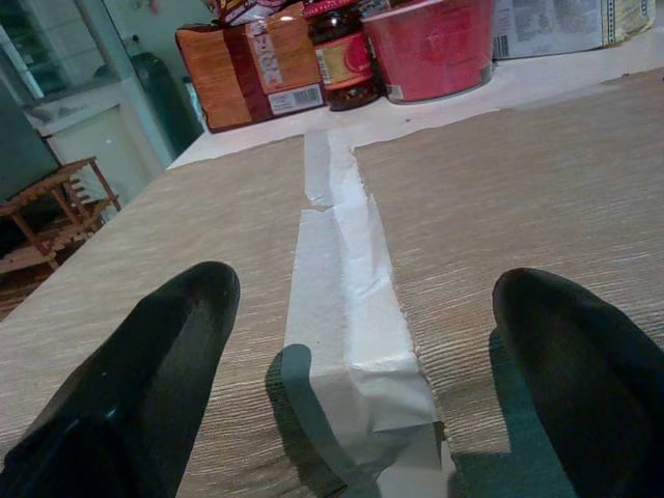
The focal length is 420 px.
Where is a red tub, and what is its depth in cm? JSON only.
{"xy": [430, 44], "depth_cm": 36.8}
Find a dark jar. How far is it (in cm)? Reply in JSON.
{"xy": [335, 25], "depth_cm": 42.2}
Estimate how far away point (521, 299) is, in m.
0.092
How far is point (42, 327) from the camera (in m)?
0.210
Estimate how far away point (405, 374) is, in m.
0.127
